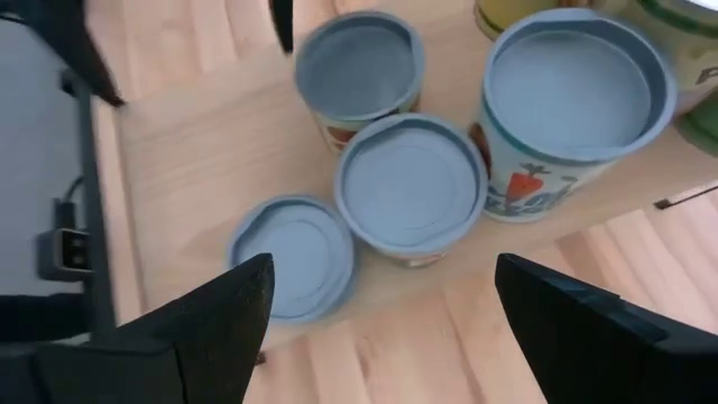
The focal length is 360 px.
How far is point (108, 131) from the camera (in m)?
0.24
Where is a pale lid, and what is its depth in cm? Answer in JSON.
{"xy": [410, 184], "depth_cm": 16.1}
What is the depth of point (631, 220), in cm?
33.1
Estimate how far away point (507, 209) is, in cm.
18.2
